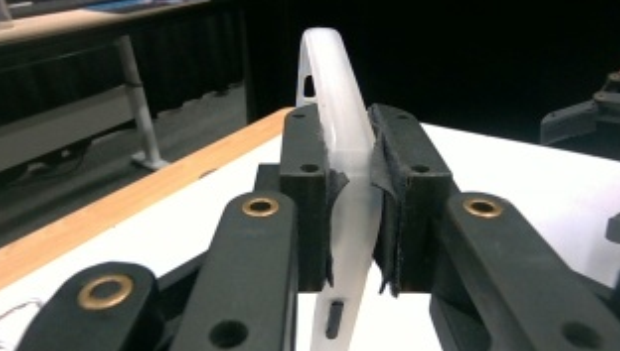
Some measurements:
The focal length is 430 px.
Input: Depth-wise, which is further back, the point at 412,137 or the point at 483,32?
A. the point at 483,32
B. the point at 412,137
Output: A
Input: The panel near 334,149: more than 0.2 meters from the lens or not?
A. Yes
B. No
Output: B
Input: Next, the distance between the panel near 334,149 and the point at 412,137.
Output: 0.02 meters
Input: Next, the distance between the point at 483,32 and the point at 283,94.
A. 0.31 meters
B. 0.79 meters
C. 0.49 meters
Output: B
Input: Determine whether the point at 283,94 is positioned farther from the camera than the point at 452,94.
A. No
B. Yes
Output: B
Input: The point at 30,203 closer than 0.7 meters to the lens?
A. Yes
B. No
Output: B
